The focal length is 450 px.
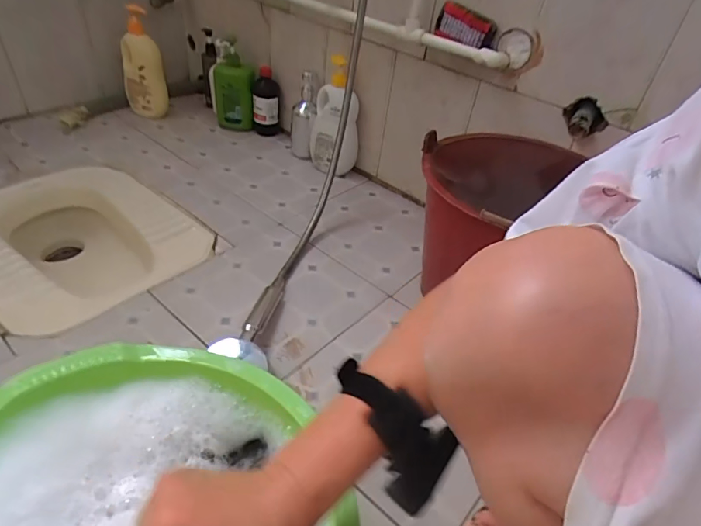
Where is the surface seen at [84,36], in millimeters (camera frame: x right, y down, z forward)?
(-683, -581, 1173)

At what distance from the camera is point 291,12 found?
105.3cm

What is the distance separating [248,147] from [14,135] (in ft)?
1.81

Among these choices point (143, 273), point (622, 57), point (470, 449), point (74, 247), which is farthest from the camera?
point (74, 247)

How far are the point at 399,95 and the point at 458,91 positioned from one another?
13.8 centimetres

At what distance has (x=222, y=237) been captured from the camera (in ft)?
3.01

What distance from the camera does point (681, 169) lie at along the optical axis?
0.738 feet

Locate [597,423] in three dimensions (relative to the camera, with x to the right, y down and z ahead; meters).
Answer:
(0.108, 0.070, 0.196)

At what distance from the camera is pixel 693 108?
0.24 m

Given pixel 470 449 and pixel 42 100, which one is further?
pixel 42 100

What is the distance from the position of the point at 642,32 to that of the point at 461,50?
0.877ft

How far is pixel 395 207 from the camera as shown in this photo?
1054mm

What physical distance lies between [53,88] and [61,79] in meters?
0.03

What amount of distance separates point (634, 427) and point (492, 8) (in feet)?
2.73

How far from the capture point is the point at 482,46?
79.2 centimetres

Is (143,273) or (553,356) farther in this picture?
(143,273)

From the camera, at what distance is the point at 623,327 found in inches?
7.53

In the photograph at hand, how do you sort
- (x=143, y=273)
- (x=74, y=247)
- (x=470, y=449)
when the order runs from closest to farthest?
(x=470, y=449) → (x=143, y=273) → (x=74, y=247)

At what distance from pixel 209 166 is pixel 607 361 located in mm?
1047

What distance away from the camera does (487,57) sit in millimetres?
775

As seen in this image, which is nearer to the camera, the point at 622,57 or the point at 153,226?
the point at 622,57

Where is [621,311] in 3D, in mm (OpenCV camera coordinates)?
(117, 21, 194)

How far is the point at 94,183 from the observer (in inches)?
39.13
